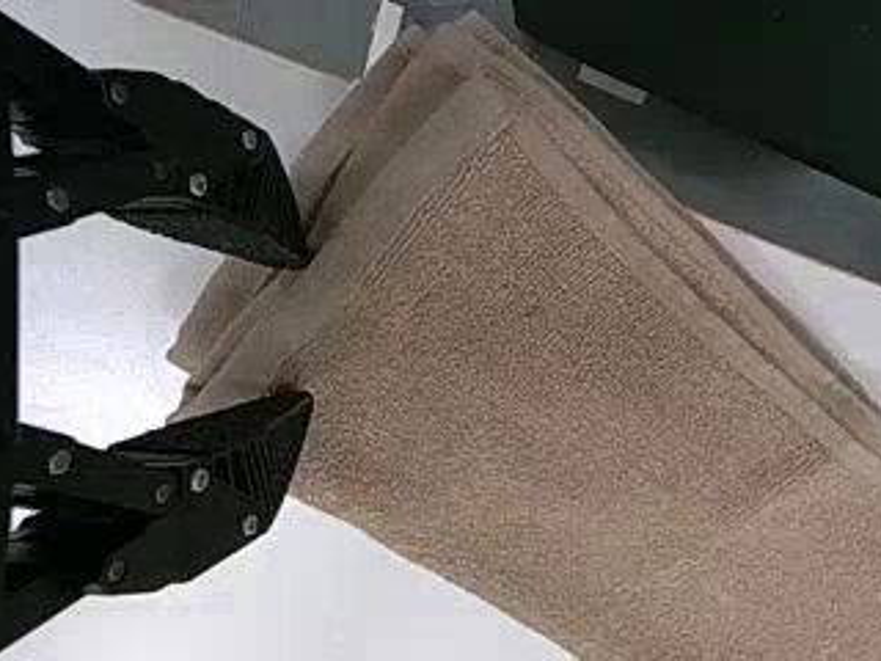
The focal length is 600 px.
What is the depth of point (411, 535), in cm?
25.2
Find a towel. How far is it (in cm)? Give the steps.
Position in the image: (601, 439)
Endpoints: (498, 605), (773, 304)
Apparent span = √((773 - 498)² + (605 - 304)²) = 408 px
Physical span ≈ 17.8 cm
Depth = focal length · physical span / apparent span = 600 · 17.8 / 408 = 26.2 cm
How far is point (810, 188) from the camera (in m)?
1.012
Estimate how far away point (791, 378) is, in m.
0.233
